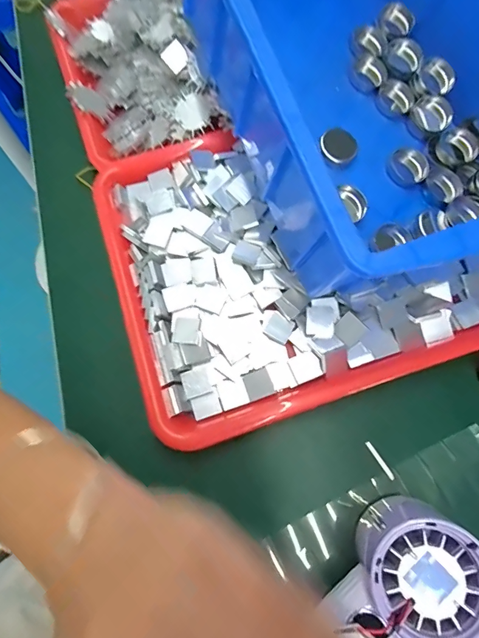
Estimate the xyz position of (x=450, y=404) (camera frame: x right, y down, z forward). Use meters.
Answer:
(0.154, 0.063, 0.279)

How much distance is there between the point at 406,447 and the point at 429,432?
0.020m

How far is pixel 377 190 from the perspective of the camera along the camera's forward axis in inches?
11.75

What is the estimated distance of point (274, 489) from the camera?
0.889 feet

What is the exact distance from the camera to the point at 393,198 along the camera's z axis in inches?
11.73

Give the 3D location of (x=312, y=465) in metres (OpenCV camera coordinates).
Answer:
(0.053, 0.105, 0.275)

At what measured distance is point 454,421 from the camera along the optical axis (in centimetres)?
27.6

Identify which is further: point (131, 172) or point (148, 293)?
point (131, 172)

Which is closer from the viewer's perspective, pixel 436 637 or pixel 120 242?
pixel 436 637

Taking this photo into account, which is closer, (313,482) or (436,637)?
(436,637)

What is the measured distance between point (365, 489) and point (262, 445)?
7.8cm

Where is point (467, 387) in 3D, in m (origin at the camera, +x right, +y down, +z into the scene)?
(0.167, 0.050, 0.279)

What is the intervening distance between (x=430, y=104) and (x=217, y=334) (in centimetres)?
25.3

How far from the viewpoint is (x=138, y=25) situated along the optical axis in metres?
0.365

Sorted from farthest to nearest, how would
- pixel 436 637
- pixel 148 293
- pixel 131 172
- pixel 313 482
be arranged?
pixel 131 172 > pixel 148 293 > pixel 313 482 > pixel 436 637

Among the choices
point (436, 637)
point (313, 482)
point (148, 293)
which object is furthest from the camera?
point (148, 293)

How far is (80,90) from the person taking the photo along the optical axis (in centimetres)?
36.9

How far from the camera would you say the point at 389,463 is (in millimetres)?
271

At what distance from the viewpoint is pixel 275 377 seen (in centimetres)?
29.0

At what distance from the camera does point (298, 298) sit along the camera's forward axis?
0.302m

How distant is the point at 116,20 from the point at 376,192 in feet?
1.010

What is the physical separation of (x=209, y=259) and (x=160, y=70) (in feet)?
0.684

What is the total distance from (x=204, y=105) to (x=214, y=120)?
1.6 centimetres
